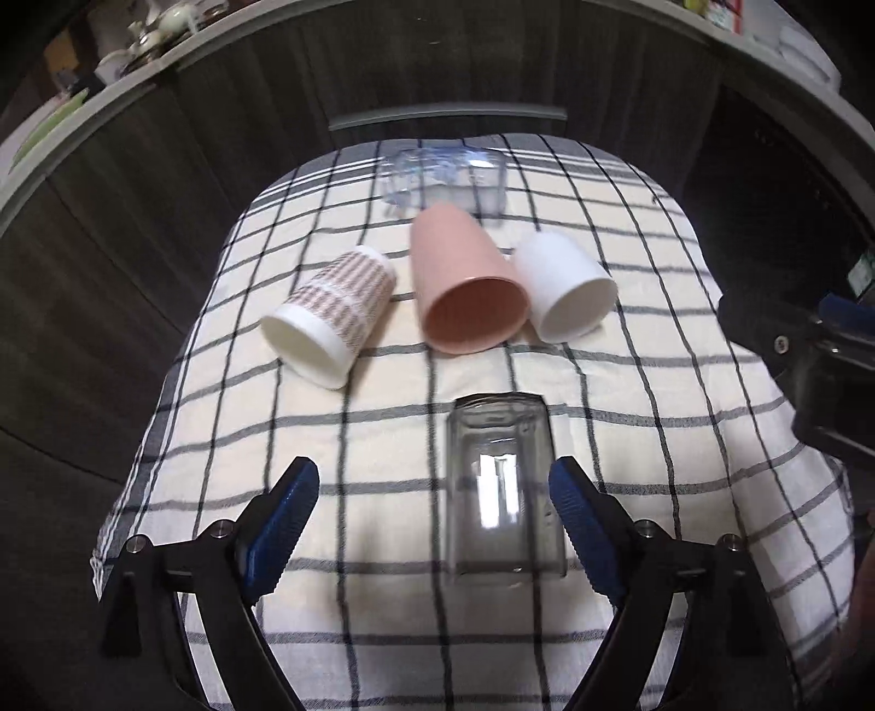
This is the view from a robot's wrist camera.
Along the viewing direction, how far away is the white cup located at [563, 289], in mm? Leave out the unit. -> 191
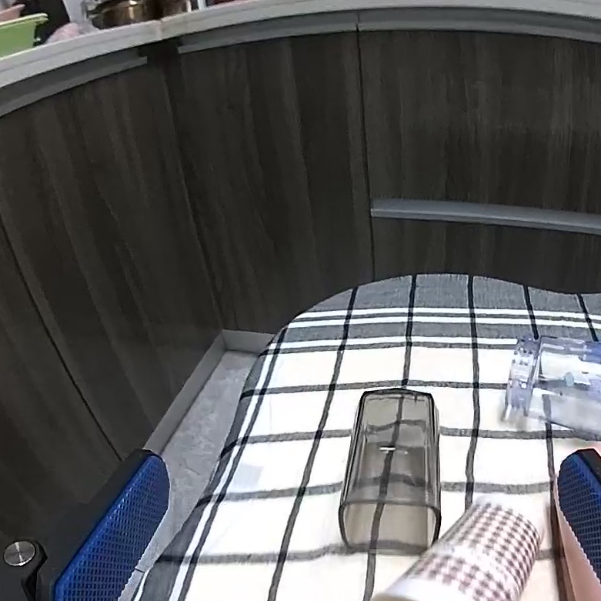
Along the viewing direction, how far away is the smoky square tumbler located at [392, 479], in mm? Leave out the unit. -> 256
